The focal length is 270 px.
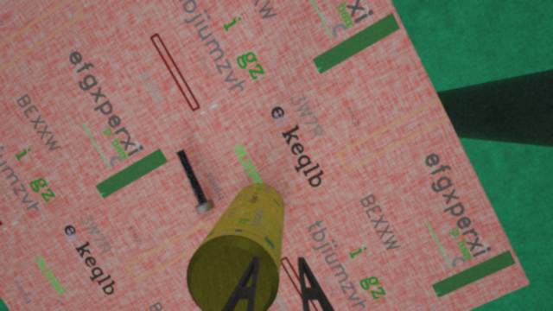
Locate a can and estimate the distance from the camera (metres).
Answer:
[237, 249], 0.145 metres

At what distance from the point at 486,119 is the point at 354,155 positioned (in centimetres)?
23.1

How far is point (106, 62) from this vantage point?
270 millimetres

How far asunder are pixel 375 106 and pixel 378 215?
0.361ft

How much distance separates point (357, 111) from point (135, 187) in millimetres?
243

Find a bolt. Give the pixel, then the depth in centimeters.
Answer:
[195, 185], 26.7 centimeters

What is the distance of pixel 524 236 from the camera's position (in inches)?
46.16

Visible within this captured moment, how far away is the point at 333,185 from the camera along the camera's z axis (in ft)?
0.896

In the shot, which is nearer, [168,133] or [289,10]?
[289,10]

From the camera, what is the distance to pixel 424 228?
0.897 ft

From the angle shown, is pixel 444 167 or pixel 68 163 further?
pixel 68 163

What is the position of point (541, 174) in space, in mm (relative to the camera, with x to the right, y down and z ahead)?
(1120, 82, 1136)

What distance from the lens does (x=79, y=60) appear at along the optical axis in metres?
0.271

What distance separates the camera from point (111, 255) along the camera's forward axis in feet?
0.974

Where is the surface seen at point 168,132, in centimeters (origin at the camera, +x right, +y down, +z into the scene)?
(-11.1, -2.3, 27.6)

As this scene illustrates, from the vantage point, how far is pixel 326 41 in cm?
25.6

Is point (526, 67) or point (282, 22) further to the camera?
point (526, 67)

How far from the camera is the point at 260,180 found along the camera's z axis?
0.277m

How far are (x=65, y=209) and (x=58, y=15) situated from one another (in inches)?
7.89
